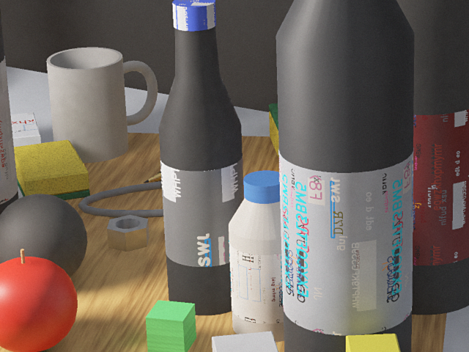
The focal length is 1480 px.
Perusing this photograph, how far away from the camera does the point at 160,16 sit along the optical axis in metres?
1.738

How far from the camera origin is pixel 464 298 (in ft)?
3.564

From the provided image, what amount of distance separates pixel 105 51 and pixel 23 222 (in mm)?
350

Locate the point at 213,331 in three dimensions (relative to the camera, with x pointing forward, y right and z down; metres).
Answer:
(1.069, -0.015, 0.113)

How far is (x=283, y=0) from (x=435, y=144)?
63.5 cm

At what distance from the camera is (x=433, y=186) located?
1043mm

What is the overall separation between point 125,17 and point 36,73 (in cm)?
16.0

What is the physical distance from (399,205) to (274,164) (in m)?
0.427

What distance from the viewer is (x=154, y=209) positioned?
1284mm

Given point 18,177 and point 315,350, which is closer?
point 315,350

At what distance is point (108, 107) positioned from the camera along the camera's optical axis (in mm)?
1381

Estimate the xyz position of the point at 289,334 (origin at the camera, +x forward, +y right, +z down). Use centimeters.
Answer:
(100.3, 3.7, 10.8)

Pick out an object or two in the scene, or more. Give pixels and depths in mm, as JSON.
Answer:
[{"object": "bottle", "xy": [257, 257], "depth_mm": 1027}, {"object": "sponge", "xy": [51, 170], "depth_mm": 1310}]

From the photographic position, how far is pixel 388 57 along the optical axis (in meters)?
0.908

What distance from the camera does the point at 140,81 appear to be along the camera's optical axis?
1.788m

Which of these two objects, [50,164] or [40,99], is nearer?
[50,164]

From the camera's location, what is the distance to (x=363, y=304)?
96.4 centimetres

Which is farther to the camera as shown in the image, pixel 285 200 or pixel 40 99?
pixel 40 99
